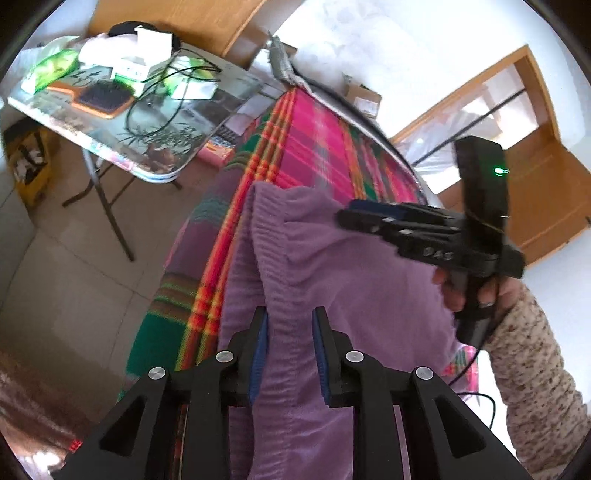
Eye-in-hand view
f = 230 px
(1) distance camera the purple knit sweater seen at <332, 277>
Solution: About 174 millimeters
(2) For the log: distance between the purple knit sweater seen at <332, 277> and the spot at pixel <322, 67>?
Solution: About 1315 millimeters
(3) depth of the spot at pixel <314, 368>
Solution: About 130 millimeters
